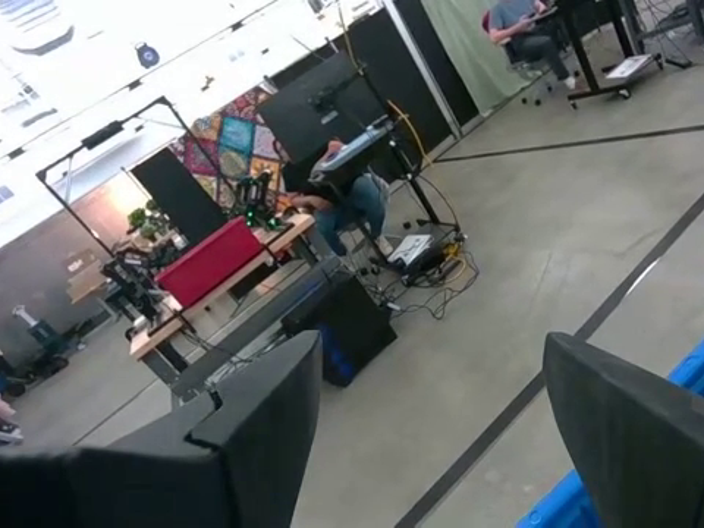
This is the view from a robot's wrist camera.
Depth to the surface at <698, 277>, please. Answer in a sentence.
The camera is separated from the surface at <698, 277> by 1.86 metres.

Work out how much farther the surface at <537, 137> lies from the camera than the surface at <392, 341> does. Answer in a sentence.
The surface at <537, 137> sits deeper in the scene than the surface at <392, 341>, by 1.46 metres.

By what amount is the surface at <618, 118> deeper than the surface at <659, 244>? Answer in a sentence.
Seen from the camera, the surface at <618, 118> lies further off than the surface at <659, 244> by about 1.45 metres.

